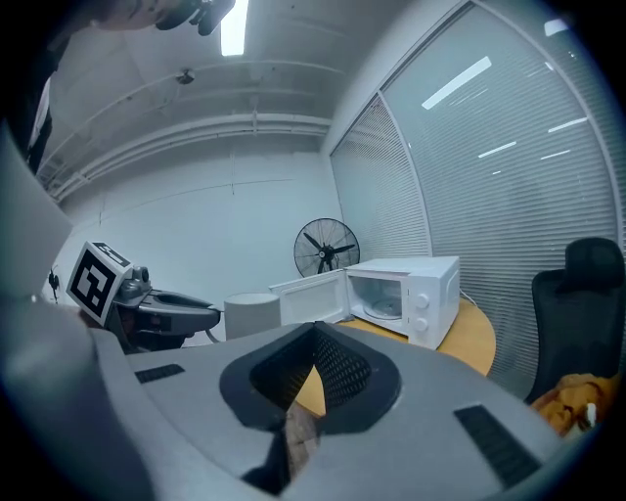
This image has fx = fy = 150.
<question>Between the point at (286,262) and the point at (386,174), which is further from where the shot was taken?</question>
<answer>point at (286,262)</answer>
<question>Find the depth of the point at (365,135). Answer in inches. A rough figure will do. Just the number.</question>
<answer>47</answer>
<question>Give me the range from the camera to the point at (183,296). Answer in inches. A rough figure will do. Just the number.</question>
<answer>7</answer>
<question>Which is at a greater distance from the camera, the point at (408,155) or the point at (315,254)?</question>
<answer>point at (315,254)</answer>
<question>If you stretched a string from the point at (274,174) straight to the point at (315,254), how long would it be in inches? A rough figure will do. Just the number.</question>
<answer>49</answer>
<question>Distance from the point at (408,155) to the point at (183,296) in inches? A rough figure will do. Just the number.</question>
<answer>52</answer>
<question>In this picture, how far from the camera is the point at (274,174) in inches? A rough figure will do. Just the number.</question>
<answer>74</answer>
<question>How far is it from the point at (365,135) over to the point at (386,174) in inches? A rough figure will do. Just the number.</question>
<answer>20</answer>
